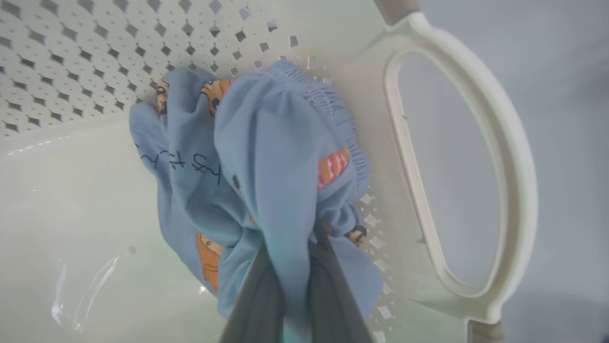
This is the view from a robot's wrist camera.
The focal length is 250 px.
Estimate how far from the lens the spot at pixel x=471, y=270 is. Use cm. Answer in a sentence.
In camera coordinates, the spot at pixel x=471, y=270 has a depth of 33.2 cm.
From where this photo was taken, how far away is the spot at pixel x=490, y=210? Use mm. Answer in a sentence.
The distance between the lens and the spot at pixel x=490, y=210 is 355 mm.
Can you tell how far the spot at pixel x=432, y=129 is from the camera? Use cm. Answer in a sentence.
In this image, the depth of the spot at pixel x=432, y=129 is roughly 34.3 cm.
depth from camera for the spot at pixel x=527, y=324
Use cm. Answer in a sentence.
The depth of the spot at pixel x=527, y=324 is 35.4 cm.
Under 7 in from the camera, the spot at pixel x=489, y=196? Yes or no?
No
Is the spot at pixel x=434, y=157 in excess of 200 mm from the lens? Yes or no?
Yes
